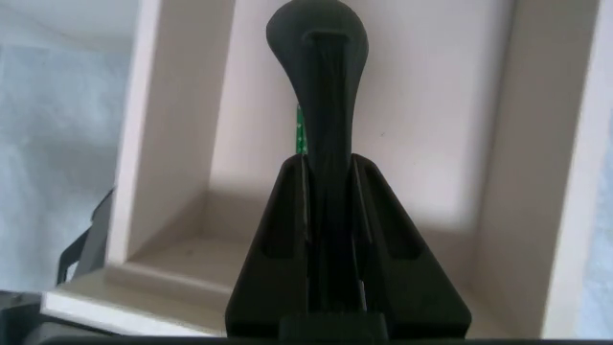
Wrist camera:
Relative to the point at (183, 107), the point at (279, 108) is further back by 3 in.
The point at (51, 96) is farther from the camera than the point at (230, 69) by 20 in.
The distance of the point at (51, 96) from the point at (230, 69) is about 32 in.
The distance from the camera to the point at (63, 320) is 10 in.
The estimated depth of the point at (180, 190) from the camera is 14 in.
